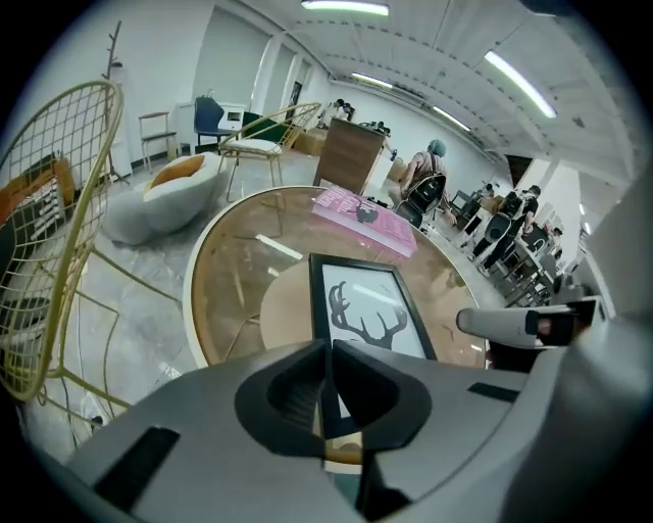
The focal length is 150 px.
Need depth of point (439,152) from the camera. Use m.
About 1.177 m.
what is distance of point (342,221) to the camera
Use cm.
About 29.2 cm.
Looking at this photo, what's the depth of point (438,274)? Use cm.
Its depth is about 37.2 cm.
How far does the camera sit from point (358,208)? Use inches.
Looks like 13.2 in.
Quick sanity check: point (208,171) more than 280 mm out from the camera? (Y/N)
Y
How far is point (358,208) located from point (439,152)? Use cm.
Estimated: 169.8 cm.
